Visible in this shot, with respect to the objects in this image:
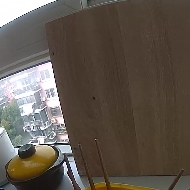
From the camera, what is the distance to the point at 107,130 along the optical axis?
0.446 m

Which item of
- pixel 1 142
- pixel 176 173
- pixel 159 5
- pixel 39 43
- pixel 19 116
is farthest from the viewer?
pixel 19 116

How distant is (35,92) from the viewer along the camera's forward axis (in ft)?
2.078

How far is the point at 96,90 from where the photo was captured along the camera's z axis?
1.428ft

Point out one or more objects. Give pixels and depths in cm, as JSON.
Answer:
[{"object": "large wooden board", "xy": [168, 85], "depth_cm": 38.1}, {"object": "yellow-lidded black pot", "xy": [35, 170], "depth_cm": 43.3}]

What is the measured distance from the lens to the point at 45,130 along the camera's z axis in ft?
2.201

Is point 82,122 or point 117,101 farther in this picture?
point 82,122

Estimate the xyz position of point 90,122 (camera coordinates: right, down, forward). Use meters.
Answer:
(-0.010, 0.065, 0.456)

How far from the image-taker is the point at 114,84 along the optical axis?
42.0 centimetres

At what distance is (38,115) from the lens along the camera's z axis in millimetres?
659

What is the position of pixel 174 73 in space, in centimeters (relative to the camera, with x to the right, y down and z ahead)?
(15.6, -5.0, 37.2)

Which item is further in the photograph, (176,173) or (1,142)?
(1,142)

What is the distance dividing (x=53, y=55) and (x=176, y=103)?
296mm

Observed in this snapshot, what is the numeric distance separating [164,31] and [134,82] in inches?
4.94

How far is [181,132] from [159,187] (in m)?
0.136

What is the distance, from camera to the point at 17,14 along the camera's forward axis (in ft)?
1.710

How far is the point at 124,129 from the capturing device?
431mm

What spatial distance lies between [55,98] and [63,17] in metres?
0.278
